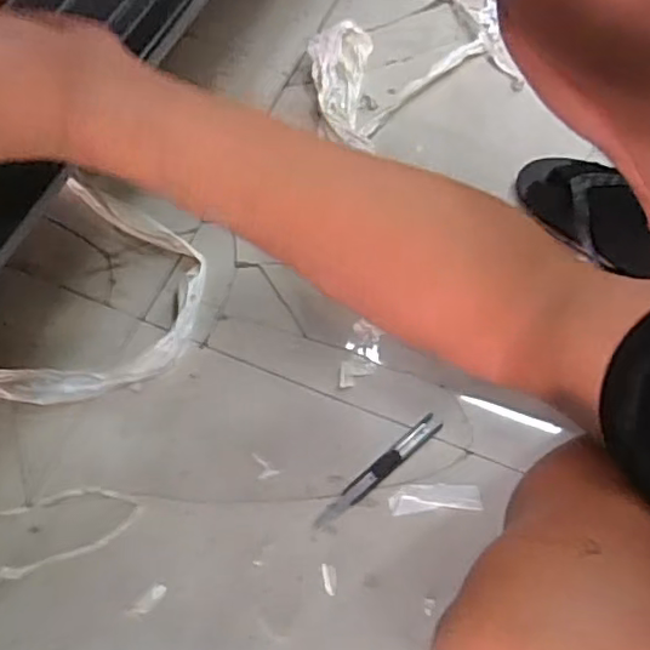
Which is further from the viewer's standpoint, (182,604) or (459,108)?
(459,108)

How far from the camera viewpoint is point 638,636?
234 millimetres

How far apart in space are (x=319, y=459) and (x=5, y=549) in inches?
11.77

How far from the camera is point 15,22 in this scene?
249 millimetres

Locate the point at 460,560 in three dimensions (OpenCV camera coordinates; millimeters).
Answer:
(125, 218, 634)

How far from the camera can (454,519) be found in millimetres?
646

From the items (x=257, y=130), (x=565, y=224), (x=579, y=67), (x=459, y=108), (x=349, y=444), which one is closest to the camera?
(x=257, y=130)

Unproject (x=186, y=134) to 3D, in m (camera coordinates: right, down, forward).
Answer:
(-0.057, -0.079, 0.284)

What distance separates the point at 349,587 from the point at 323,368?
0.21 metres

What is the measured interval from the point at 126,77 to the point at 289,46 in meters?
0.71

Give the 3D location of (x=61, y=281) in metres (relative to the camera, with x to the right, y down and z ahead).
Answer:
(-0.289, -0.047, 0.752)

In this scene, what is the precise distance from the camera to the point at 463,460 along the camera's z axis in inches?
26.38

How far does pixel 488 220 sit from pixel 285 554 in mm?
408

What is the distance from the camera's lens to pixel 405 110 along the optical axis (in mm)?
851

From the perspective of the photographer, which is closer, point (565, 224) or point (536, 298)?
point (536, 298)

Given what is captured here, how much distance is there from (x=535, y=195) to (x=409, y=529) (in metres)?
0.40

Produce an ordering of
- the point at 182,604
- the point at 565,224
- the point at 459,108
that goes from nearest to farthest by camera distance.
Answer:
the point at 182,604 → the point at 565,224 → the point at 459,108

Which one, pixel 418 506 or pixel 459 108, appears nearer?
pixel 418 506

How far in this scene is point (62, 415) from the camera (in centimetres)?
68.5

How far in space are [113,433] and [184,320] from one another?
13.3 cm

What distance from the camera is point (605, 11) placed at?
450 millimetres

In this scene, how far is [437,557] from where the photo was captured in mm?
635

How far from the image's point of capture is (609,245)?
0.75 metres
